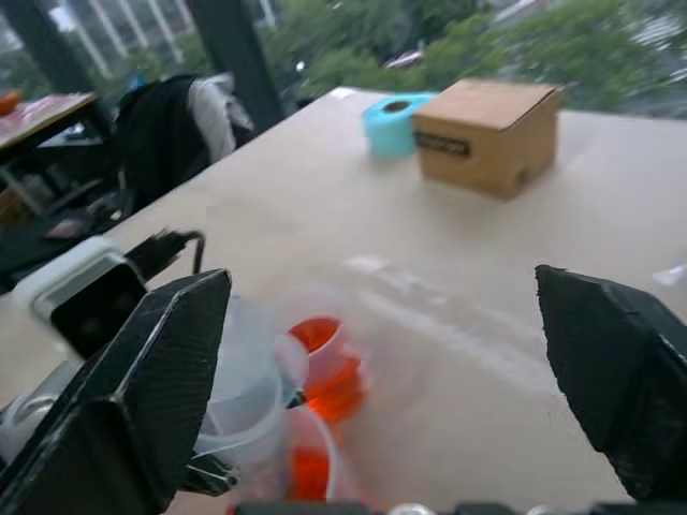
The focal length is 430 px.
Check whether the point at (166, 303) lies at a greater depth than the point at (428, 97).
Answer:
Nope.
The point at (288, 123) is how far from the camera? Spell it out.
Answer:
Eighty-one centimetres.
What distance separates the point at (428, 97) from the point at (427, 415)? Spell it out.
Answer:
Forty-three centimetres.
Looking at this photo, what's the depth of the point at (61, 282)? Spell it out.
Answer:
Eighteen centimetres.
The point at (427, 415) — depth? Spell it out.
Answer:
Thirty-one centimetres.
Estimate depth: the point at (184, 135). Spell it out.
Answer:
One hundred five centimetres.
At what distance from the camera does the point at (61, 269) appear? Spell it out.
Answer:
Eighteen centimetres.
